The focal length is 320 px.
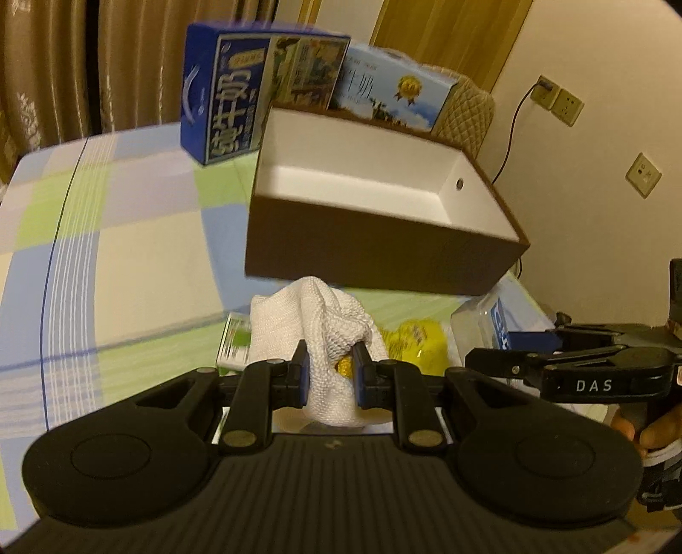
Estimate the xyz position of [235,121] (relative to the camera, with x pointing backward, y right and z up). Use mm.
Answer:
(-446, -155, 235)

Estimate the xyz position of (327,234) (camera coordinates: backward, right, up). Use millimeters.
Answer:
(-313, -5, 36)

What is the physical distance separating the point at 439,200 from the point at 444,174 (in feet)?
0.170

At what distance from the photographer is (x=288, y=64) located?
0.430 m

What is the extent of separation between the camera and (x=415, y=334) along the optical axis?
0.331 m

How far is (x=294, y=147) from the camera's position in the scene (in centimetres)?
48.9

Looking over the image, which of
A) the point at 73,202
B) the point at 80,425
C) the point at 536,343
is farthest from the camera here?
the point at 73,202

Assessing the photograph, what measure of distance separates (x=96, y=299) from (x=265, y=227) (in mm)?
209

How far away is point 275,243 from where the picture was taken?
0.317 metres

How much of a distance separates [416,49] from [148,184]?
687 mm

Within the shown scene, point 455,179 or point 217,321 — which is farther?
point 455,179

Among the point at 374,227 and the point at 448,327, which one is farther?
the point at 448,327

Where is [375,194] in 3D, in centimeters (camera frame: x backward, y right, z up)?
(-53.1, 7.2, 13.1)

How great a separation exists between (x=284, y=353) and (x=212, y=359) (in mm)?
179

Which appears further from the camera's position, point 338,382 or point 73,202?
point 73,202

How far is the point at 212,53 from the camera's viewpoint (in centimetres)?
32.7

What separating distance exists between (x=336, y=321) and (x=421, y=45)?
31.35 inches

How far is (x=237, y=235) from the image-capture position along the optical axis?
0.393m

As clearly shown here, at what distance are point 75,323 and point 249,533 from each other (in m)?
0.341

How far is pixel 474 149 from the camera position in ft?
3.042

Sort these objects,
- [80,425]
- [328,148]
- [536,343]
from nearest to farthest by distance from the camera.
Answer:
[80,425] → [536,343] → [328,148]

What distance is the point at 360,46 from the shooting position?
1.738 feet

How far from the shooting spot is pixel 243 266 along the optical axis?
14.39 inches
